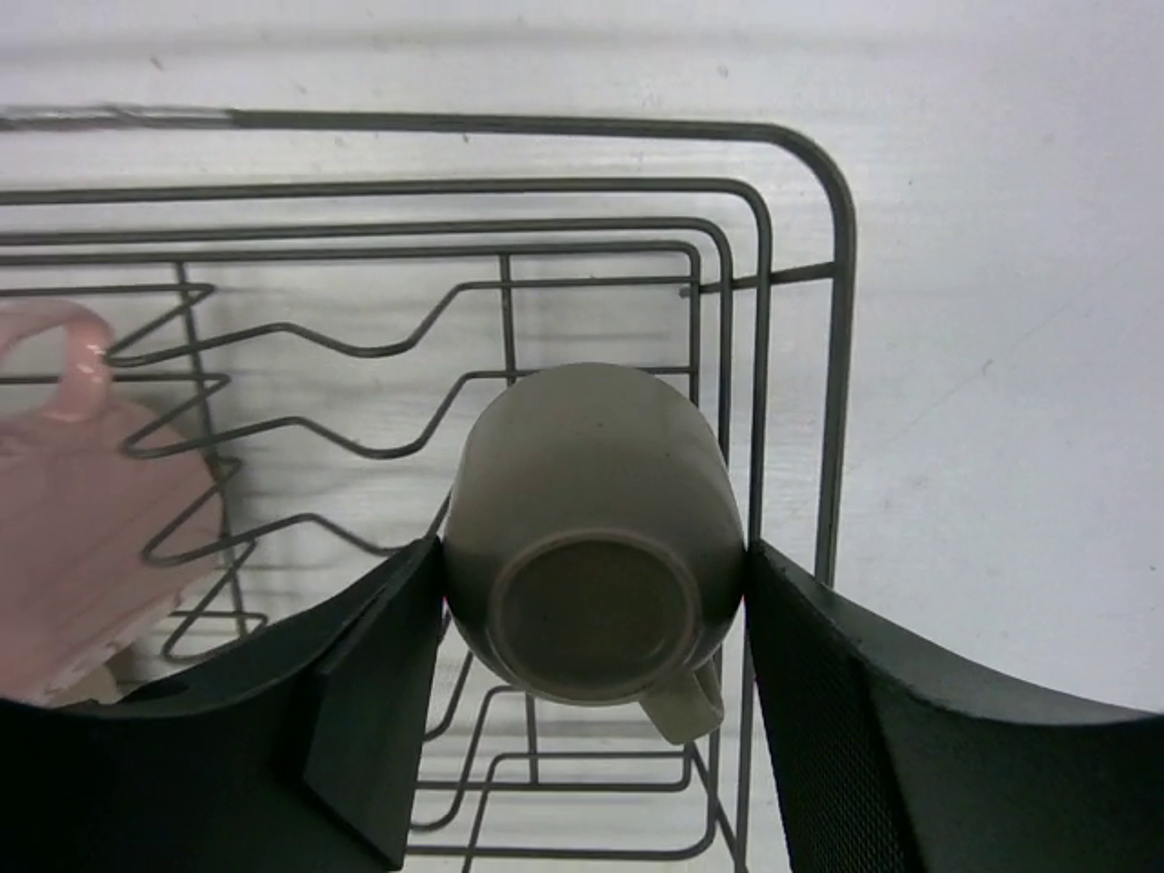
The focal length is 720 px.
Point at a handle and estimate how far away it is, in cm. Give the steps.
Location: (684, 710)
Opposite edges: (655, 725), (718, 692)
Apparent size = sqrt((718 - 655)^2 + (725 - 692)^2) = 71 px
Actual size: about 1.6 cm
Distance from the camera = focal length * actual size / apparent size = 720 * 1.6 / 71 = 16.2 cm
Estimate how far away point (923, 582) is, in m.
0.284
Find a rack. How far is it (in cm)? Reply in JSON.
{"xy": [491, 244], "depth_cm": 25.5}
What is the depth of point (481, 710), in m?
0.302
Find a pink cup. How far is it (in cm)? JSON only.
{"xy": [82, 504], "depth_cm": 19.8}
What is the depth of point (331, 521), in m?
0.284
